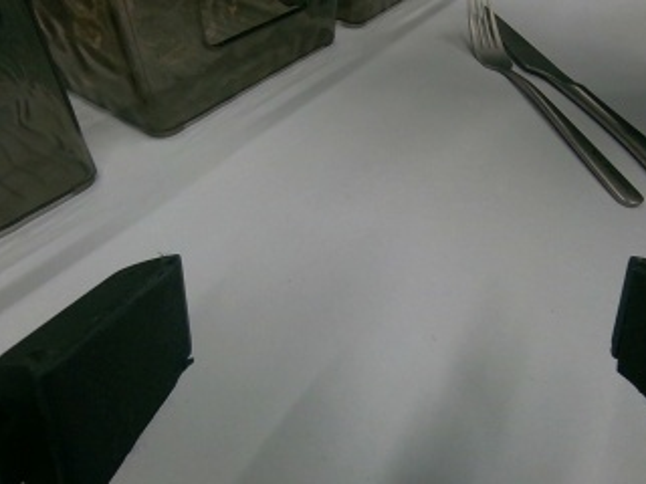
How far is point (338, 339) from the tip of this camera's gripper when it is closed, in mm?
47

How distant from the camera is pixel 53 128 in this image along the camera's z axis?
16.9 cm

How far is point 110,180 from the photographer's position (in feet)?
0.643

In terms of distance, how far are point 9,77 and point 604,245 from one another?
0.765ft

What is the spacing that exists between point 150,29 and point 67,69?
67 millimetres

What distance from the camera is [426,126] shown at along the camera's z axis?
234 mm

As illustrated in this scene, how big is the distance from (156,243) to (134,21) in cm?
8.8

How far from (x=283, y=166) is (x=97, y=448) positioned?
15.4 centimetres

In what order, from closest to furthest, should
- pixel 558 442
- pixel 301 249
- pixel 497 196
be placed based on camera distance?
pixel 558 442, pixel 301 249, pixel 497 196

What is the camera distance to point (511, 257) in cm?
17.5

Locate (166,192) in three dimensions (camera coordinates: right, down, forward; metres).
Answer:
(-0.066, -0.021, 0.192)

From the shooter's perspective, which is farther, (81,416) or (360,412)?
(360,412)

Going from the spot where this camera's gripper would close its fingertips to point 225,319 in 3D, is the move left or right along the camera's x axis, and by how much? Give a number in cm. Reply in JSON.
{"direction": "left", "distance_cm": 5.3}

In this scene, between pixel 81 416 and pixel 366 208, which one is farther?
pixel 366 208

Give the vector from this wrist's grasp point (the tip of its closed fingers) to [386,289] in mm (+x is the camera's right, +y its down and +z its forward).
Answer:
(4, 10, 51)

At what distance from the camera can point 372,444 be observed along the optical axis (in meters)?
0.126

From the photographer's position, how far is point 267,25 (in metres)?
0.234

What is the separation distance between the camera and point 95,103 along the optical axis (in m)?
0.231

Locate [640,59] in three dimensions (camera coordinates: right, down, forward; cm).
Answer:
(23.8, -13.7, 30.6)

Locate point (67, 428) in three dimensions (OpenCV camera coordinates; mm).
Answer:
(-35, 26, 63)

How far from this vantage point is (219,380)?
0.455 ft

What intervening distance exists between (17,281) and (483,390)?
16.3 cm

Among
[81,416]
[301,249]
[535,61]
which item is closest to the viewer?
[81,416]

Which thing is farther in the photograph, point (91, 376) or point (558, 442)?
point (558, 442)

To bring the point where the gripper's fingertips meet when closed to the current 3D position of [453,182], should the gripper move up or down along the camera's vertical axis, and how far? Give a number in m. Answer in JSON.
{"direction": "up", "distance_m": 0.036}

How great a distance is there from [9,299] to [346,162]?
0.462 feet

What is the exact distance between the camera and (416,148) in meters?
0.221
